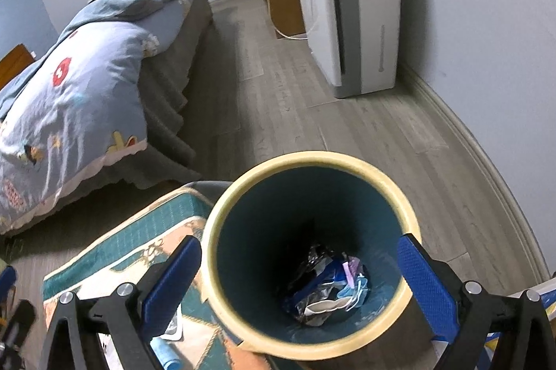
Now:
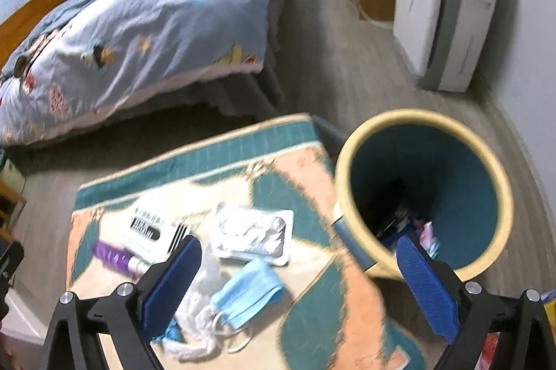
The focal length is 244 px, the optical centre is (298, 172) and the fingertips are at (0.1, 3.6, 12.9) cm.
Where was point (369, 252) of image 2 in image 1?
[232, 331]
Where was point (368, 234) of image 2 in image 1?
[231, 314]
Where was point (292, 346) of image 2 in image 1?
out of view
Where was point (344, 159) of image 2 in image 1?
[206, 238]
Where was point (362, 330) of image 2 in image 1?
out of view
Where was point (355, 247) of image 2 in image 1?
[223, 326]
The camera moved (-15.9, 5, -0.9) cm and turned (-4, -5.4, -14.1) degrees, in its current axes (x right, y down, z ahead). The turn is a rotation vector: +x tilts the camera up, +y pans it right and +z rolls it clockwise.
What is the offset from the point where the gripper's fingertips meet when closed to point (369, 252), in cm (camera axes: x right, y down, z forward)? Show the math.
Same point in image 1: (232, 331)
Lens distortion: too large to triangulate
Estimated depth ≈ 23.8 cm
Right of the camera ≈ 7.4 cm
Down from the camera ≈ 8.4 cm
From the fingertips = (right, down, depth) - fingertips = (7.4, 8.4, 23.8) - (0.1, 3.6, 12.9) = (7.3, 4.8, 10.9) cm
Between the fingers? no
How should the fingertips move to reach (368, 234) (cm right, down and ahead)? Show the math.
Same point in image 1: (231, 314)
Lens distortion: too large to triangulate
Estimated depth ≈ 24.9 cm
Right of the camera ≈ 7.6 cm
Down from the camera ≈ 6.8 cm
From the fingertips = (right, down, depth) - fingertips = (7.6, 6.8, 24.9) - (0.1, 3.6, 12.9) = (7.5, 3.2, 12.0) cm
Between the fingers? no
